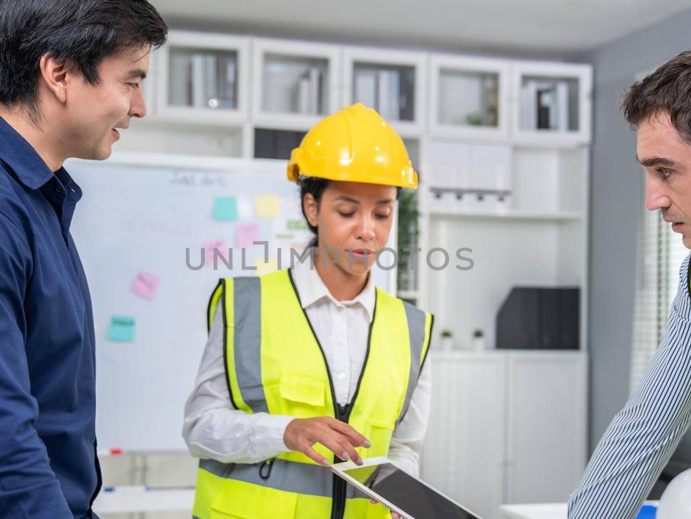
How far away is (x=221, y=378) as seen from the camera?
66.2 inches

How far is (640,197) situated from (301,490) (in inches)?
134

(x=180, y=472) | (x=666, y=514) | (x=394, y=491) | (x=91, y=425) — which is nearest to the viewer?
(x=91, y=425)

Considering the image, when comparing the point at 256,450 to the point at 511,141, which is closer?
the point at 256,450

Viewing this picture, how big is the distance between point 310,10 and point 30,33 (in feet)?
11.3

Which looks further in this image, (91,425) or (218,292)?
(218,292)

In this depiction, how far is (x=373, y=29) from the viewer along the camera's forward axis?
4.64 meters

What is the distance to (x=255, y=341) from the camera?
5.40 ft

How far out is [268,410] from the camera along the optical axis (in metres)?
1.62

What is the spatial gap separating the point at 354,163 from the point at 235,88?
2.80 m

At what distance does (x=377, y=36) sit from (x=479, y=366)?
1.95m

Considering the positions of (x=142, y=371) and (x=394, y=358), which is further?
(x=142, y=371)

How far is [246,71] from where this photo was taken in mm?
4267

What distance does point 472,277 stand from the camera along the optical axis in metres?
4.94

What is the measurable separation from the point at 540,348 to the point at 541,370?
133mm

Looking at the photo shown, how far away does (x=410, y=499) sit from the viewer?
1353 millimetres

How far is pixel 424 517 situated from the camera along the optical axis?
1.30 m

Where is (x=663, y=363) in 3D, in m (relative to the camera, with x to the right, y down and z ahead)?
(0.56, 0.18, 1.46)

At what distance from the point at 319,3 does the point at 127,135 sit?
1.24 metres

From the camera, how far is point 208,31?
4.60 m

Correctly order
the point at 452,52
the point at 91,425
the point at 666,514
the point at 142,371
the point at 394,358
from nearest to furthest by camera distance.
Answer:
the point at 91,425 → the point at 394,358 → the point at 666,514 → the point at 142,371 → the point at 452,52

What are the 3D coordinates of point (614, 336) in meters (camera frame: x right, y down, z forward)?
(1.49, 0.42, 4.61)

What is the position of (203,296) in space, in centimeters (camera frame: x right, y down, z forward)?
(-58, 15, 336)
